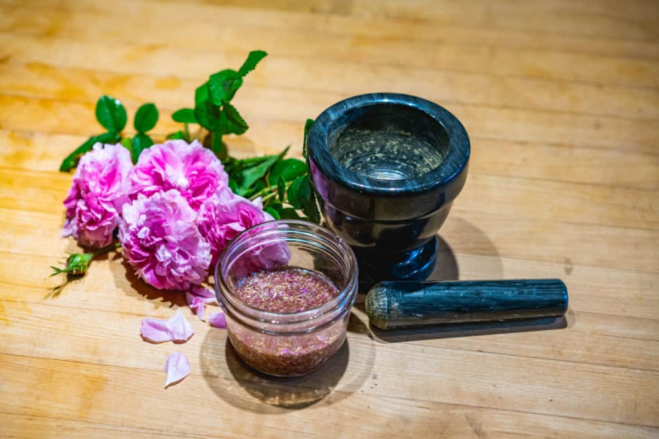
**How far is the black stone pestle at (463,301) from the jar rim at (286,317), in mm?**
123 millimetres

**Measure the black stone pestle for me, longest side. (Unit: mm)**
127 millimetres

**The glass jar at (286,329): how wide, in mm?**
84 millimetres

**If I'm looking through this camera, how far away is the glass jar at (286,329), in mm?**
635 millimetres

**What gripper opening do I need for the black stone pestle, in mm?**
25 millimetres

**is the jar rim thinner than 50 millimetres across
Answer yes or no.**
no

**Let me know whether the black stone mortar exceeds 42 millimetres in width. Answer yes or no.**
yes

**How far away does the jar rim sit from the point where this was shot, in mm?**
630 millimetres

